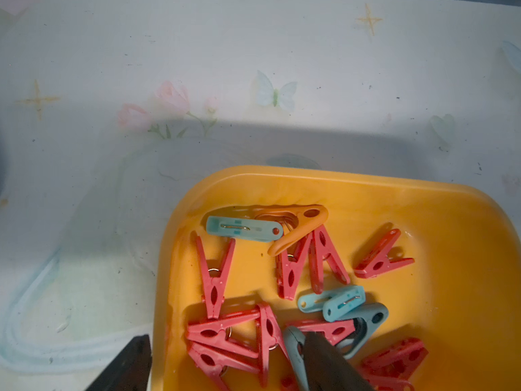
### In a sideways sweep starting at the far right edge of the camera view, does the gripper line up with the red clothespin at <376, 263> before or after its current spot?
Before

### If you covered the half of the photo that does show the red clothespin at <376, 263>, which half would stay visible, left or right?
Left

